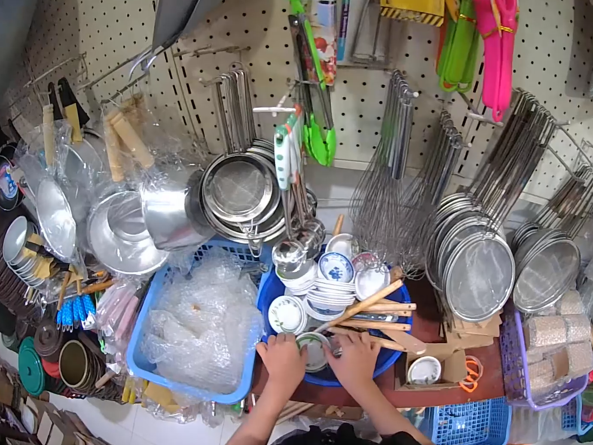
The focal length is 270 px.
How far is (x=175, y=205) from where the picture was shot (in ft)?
1.334

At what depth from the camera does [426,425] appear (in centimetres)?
68.3

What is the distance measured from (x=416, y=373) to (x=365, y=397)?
0.230 m

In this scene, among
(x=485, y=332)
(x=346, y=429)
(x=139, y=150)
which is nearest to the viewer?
(x=139, y=150)

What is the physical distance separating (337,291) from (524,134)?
46.5 cm

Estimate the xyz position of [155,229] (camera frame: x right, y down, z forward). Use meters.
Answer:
(-0.248, 0.009, 0.418)

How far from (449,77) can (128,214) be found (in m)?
0.586

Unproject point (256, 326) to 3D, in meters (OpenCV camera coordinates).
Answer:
(-0.084, 0.216, 0.518)

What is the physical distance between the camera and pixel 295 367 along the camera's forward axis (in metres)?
0.445

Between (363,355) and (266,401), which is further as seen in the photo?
(363,355)

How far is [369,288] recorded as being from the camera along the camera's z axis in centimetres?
54.9

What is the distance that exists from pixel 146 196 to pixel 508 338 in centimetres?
94.0

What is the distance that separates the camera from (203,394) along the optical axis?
1.389ft

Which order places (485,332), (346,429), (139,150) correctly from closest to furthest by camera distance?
(139,150)
(346,429)
(485,332)

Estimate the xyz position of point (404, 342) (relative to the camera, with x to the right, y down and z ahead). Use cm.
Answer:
(21.6, 24.0, 46.1)

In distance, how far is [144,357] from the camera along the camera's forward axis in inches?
19.48

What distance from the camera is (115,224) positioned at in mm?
461

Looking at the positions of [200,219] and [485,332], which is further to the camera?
[485,332]

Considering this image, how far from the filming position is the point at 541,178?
38.0cm

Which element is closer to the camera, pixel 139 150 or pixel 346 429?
pixel 139 150

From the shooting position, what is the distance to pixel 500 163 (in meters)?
0.353

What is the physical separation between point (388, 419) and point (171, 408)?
0.893 m

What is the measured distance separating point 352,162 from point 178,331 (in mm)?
548
